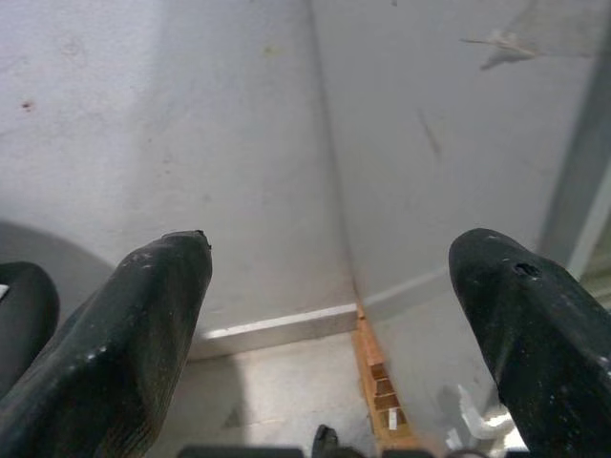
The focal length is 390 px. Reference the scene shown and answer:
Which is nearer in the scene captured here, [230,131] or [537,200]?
[537,200]

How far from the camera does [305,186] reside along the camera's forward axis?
66.4cm

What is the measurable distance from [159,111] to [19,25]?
0.592 ft

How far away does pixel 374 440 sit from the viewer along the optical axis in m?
0.758

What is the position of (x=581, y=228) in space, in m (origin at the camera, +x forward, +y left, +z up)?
(0.139, -0.099, 0.000)

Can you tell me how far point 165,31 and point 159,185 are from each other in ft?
0.785

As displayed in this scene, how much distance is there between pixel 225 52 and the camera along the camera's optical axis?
0.515 m

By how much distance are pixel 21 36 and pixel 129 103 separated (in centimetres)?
13.7

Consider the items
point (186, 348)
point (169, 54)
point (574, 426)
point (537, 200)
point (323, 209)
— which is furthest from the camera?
point (323, 209)

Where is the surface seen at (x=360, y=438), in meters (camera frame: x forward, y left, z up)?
(0.765, -0.104, -0.417)

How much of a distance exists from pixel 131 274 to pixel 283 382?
0.875m

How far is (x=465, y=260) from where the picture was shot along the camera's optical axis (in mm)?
93

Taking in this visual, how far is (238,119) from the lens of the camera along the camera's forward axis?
0.578 m

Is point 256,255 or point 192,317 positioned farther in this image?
point 256,255

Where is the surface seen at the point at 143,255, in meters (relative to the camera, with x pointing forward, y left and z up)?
(0.077, 0.033, -0.005)

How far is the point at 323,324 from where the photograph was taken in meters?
0.904

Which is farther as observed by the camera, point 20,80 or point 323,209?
point 323,209

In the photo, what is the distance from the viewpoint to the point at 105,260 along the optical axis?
0.723 metres

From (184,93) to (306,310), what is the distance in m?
0.532

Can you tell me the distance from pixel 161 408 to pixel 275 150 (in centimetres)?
56.4

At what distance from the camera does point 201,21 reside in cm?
49.0

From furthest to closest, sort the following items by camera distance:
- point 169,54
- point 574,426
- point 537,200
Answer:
point 169,54 > point 537,200 > point 574,426

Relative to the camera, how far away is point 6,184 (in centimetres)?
60.5
